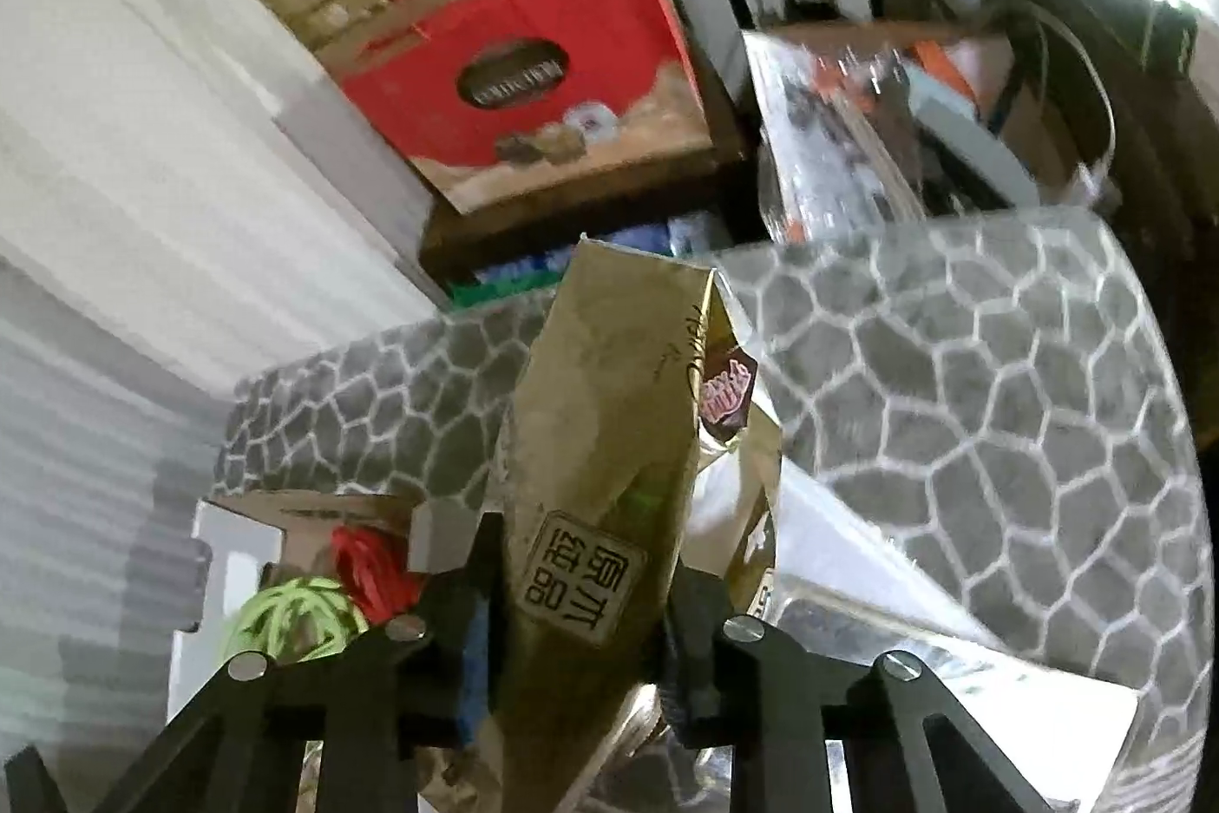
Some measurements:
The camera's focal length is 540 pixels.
**I need the width of the printed label at 582,571. [cm] Leave out the unit.**
1.9

